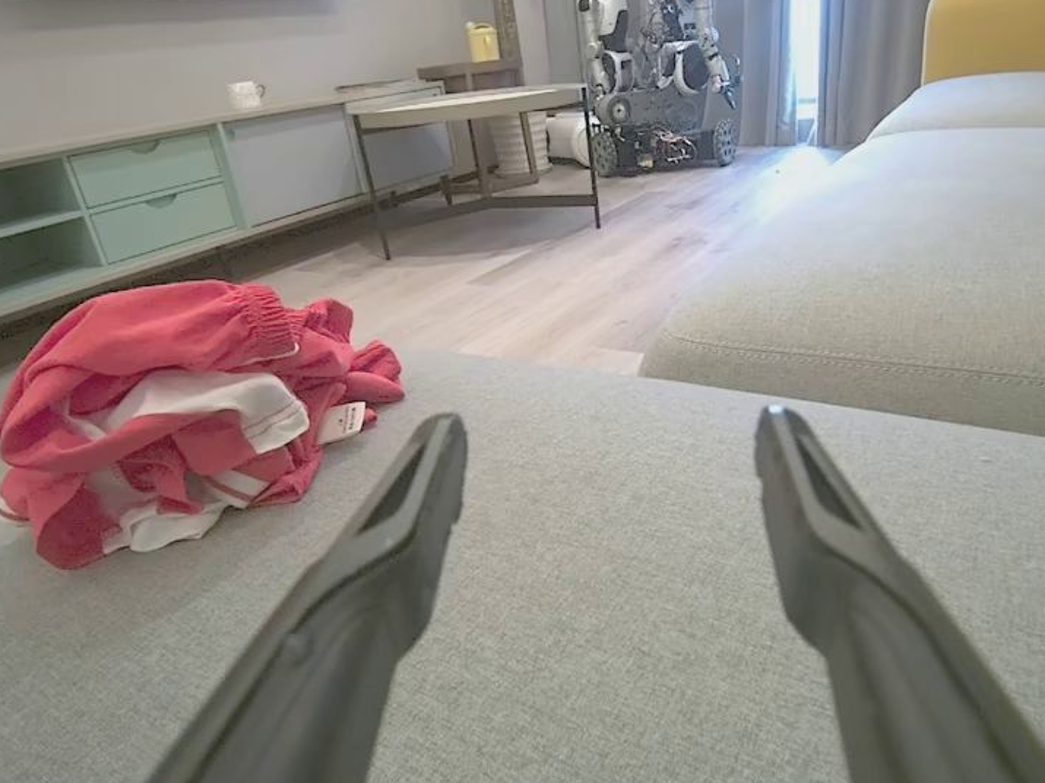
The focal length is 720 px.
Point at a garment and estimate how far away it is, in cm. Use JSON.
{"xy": [173, 389], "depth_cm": 34.5}
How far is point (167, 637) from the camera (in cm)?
30.5
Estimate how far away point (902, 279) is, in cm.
65.2
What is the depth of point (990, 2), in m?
2.403
